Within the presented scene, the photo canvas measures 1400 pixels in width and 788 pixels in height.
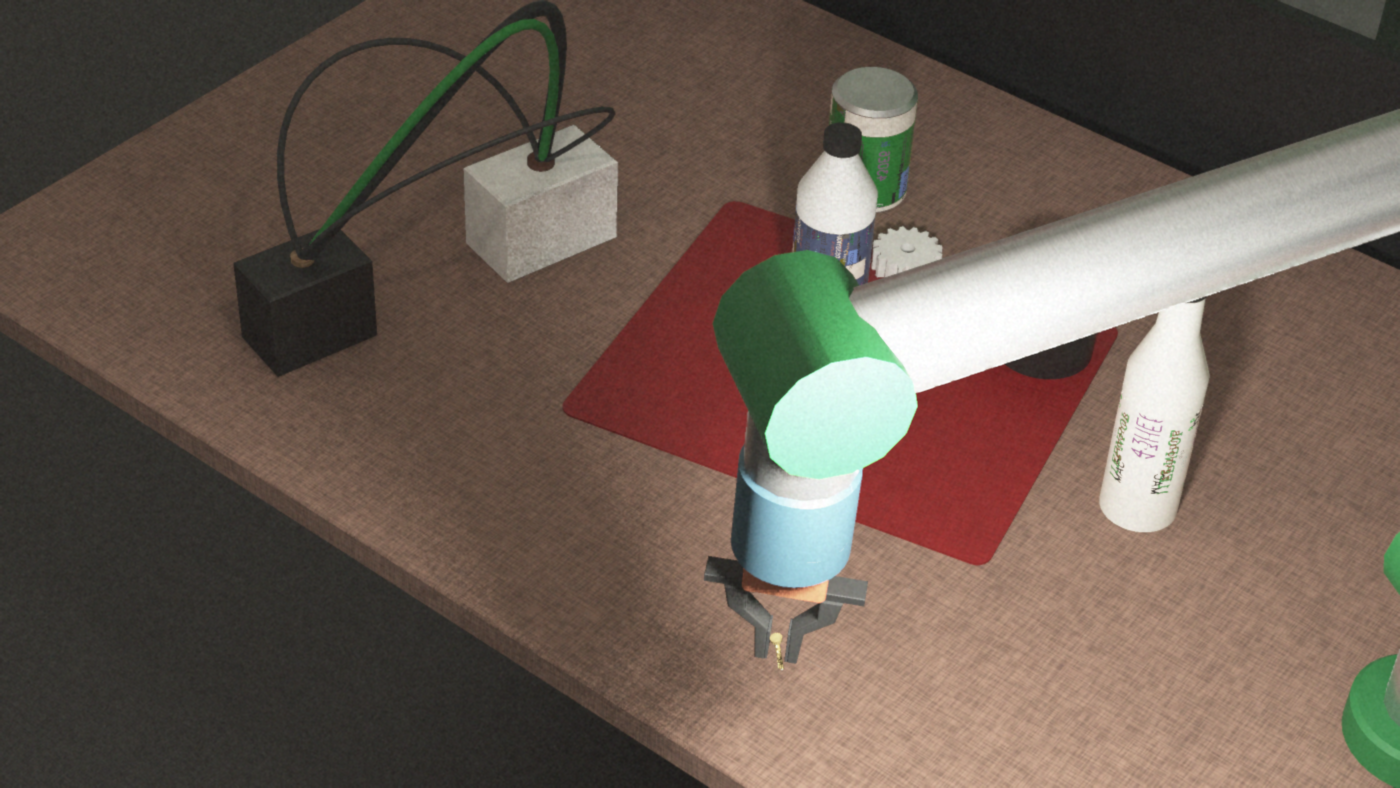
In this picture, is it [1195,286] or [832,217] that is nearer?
[1195,286]

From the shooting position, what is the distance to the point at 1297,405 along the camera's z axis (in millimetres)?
1950

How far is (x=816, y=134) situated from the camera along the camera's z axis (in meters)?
2.20

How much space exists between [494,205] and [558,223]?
0.06 meters

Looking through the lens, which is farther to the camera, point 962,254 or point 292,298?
point 292,298

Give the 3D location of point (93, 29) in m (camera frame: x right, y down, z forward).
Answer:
(-0.914, -0.550, 3.632)

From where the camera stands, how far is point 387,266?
6.684 ft

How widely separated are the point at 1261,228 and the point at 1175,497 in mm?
589

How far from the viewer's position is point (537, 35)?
2.31m

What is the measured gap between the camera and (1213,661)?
173.9 cm

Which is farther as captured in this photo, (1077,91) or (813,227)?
(1077,91)

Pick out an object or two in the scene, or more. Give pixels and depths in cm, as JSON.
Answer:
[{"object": "bottle", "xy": [1157, 422], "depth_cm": 176.0}]

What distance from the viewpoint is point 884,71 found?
208.8 centimetres

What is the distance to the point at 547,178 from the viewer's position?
6.559 ft

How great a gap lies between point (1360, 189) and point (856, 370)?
0.955 ft

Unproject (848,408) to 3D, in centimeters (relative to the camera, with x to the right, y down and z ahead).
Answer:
(7.5, 0.7, 122.5)

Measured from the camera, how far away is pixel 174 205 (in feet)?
6.85

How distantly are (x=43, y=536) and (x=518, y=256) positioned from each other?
107.4 cm
